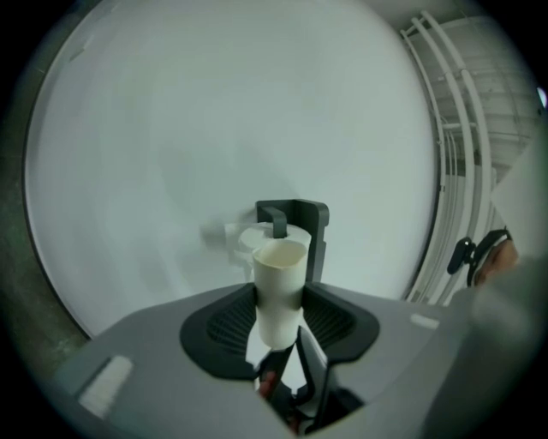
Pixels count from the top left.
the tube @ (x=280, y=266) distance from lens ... 9.5 centimeters
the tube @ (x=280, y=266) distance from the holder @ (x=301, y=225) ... 14.2 centimeters
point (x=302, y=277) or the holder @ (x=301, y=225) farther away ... the holder @ (x=301, y=225)
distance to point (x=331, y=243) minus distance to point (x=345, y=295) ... 21.5 centimeters
